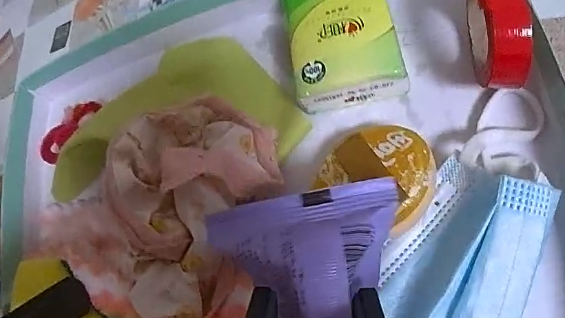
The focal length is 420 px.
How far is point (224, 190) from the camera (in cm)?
15.3
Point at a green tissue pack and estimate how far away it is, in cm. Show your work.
Location: (346, 39)
Edge pixels: (289, 52), (395, 28)
Size in the image = √((395 - 289)² + (52 - 28)²) = 109 px
Real size ≈ 4.7 cm
Distance from the camera = focal length · real size / size in the image = 420 · 4.7 / 109 = 18.1 cm
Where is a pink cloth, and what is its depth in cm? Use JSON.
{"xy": [178, 198], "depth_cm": 15.0}
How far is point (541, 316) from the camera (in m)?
0.149
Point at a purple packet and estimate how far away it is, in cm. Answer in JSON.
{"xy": [312, 310], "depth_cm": 11.4}
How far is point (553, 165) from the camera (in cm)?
15.7
